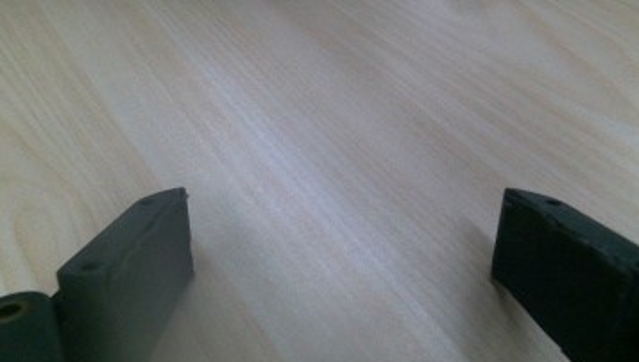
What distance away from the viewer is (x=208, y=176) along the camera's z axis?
11.5cm

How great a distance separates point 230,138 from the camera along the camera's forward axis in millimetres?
122

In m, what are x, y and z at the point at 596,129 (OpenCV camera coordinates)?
(0.088, -0.016, 0.126)

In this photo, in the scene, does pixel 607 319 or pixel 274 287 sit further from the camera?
pixel 274 287

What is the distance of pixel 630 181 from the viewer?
0.383ft

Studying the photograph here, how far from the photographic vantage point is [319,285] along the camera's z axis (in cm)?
10.0

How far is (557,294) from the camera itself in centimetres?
7.2

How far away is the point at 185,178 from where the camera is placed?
115 mm

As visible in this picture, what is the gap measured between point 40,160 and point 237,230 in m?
0.068

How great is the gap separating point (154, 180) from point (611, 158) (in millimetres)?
138

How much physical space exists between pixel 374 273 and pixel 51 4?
16.5 centimetres

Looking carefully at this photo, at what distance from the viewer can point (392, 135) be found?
124 millimetres

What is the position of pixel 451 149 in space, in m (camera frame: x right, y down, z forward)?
(0.041, -0.010, 0.121)

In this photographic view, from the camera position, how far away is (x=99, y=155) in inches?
4.67

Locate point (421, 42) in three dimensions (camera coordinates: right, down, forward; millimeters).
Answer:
(37, -51, 145)

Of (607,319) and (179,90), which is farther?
(179,90)

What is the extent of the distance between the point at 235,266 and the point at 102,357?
0.045 meters

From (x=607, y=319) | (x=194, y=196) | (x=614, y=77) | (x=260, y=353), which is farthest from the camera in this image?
(x=614, y=77)

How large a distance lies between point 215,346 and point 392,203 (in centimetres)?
6.0

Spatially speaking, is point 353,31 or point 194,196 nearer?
point 194,196

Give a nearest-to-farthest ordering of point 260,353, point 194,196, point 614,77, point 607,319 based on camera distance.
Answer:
point 607,319, point 260,353, point 194,196, point 614,77

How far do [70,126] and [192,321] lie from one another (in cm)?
7.8

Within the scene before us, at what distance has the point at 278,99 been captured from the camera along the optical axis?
0.429 feet
